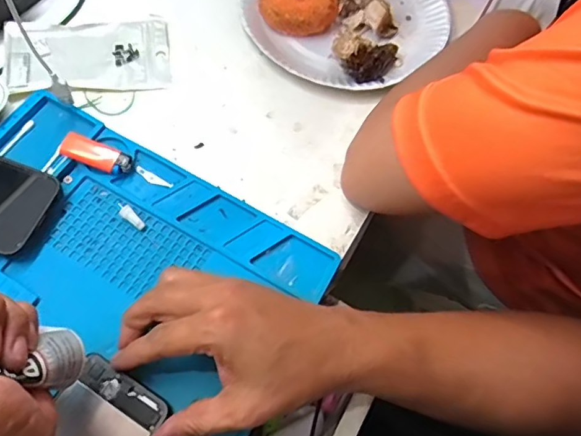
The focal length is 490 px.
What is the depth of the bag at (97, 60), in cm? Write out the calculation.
Opposite edges: (4, 59), (169, 54)
True size ≈ 16.1 cm
Size in the image = √((169 − 4)² + (59 − 54)²) = 165 px
Distance from the camera = focal length × true size ÷ size in the image = 490 × 16.1 ÷ 165 = 47.8 cm
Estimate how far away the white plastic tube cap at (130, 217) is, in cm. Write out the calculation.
Opposite edges: (121, 206), (142, 231)
True size ≈ 2.6 cm
Size in the image = √((142 − 121)² + (231 − 206)²) = 33 px
Distance from the camera = focal length × true size ÷ size in the image = 490 × 2.6 ÷ 33 = 38.6 cm
